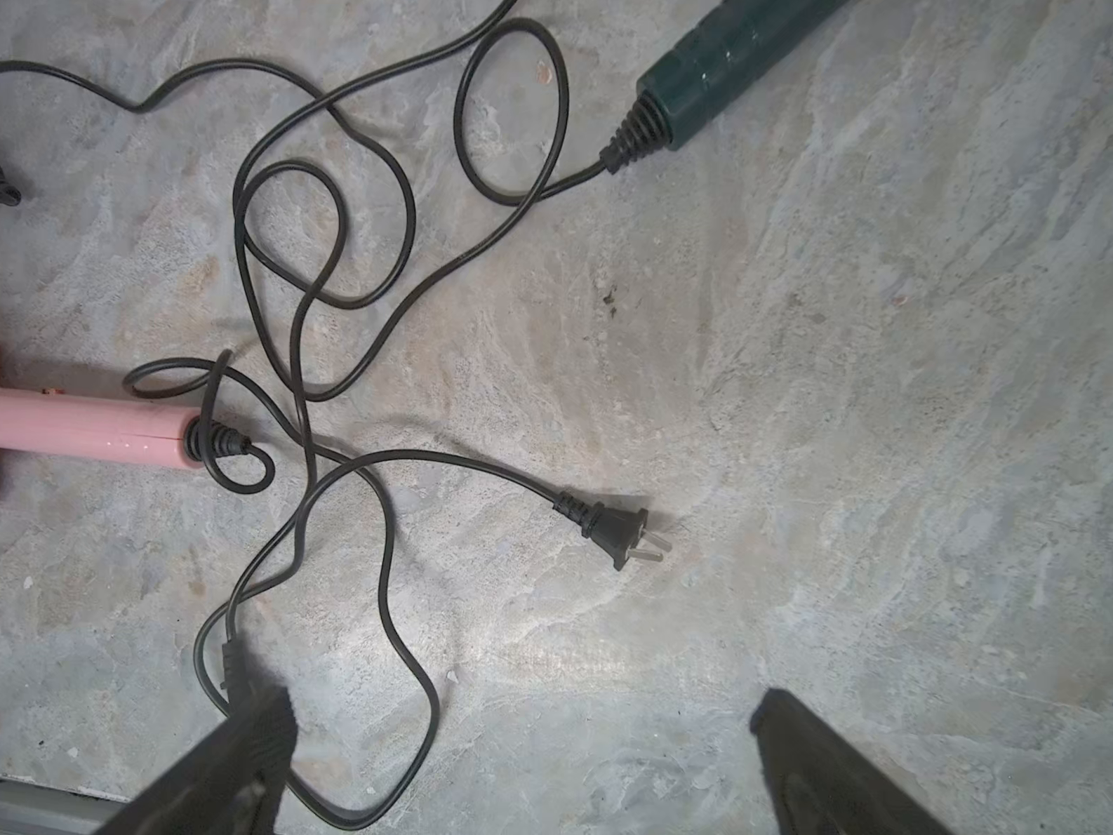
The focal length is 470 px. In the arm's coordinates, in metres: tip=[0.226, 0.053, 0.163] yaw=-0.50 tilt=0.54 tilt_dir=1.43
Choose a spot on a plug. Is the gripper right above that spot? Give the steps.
Plug: at (620, 531)
Where the gripper would land: (585, 554)
Error right in the picture ≈ 0.019 m
Error up in the picture ≈ 0.014 m
Picture right, in the arm's axes = (cos(yaw), sin(yaw)) = (cos(-0.50), sin(-0.50)) = (0.878, -0.479)
Picture up, in the arm's axes = (-sin(yaw), cos(yaw)) = (0.479, 0.878)
Move = error right × picture right + error up × picture up = 0.019 × (0.878, -0.479) + 0.014 × (0.479, 0.878) = (0.023, 0.003) m
Goal = tip + move = (0.226, 0.053) + (0.023, 0.003) = (0.249, 0.056) m
Length of the move = √(0.023² + 0.003²) = 0.023 m
Lined up (within 0.02 m)? 0.023 ≥ 0.02, so no
